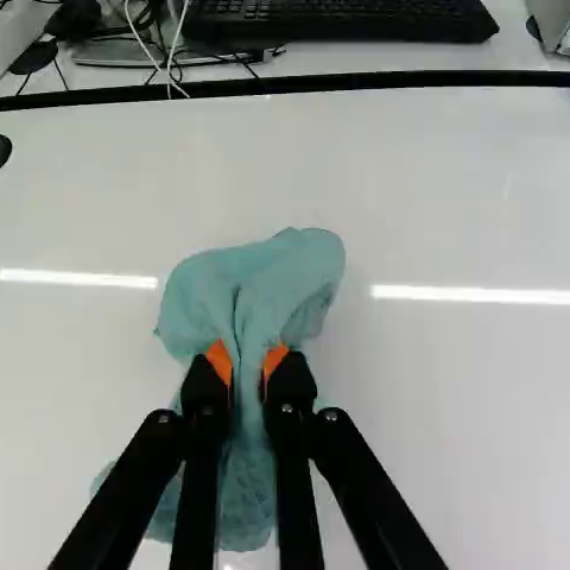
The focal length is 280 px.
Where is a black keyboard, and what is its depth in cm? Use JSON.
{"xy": [225, 23], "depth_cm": 40.2}
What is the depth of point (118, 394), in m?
0.263
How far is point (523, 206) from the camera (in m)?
0.300
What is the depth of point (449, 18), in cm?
37.9
